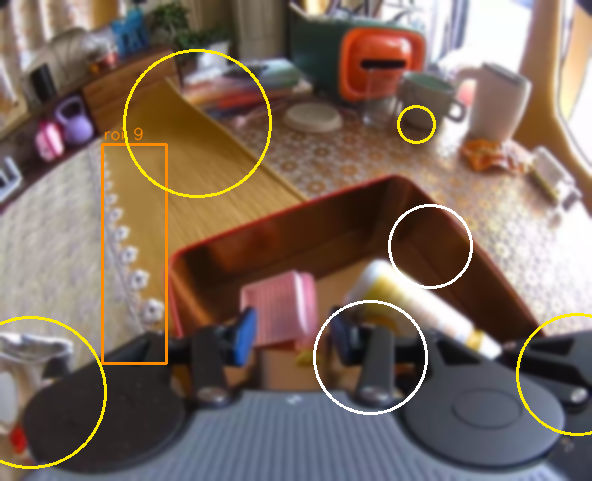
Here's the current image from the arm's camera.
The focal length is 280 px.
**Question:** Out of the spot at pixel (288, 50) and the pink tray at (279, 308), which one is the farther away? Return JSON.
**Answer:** {"estimate": "spot at pixel (288, 50)"}

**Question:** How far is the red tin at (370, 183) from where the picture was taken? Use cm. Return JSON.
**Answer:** {"estimate_cm": 19.0}

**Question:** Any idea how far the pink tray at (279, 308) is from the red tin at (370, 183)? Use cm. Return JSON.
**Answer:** {"estimate_cm": 10.7}

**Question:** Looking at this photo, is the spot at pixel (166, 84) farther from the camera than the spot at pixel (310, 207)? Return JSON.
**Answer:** {"estimate": true}

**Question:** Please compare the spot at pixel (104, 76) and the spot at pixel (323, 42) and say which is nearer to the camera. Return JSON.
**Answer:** {"estimate": "spot at pixel (323, 42)"}

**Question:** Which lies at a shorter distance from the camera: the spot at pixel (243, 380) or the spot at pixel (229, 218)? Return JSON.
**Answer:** {"estimate": "spot at pixel (243, 380)"}

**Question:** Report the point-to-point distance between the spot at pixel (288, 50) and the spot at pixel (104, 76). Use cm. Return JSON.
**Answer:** {"estimate_cm": 101.3}

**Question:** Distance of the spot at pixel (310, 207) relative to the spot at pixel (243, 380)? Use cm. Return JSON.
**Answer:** {"estimate_cm": 12.3}

